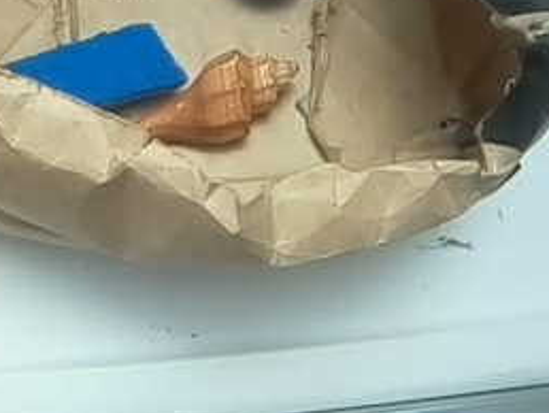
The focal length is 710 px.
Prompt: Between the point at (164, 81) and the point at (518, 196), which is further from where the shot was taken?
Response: The point at (518, 196)

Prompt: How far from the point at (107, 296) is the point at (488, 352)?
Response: 166 millimeters

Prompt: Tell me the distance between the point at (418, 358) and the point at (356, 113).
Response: 108 millimeters

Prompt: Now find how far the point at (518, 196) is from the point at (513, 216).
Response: 9 millimeters

